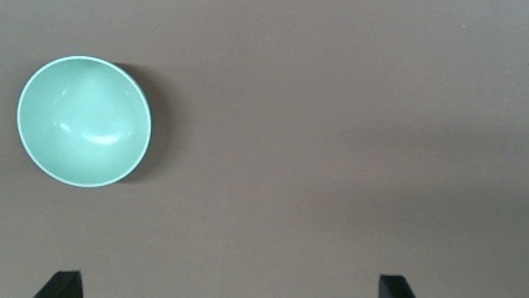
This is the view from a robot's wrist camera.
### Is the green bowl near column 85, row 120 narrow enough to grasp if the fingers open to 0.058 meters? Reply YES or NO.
NO

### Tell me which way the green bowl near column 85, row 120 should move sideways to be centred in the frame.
right

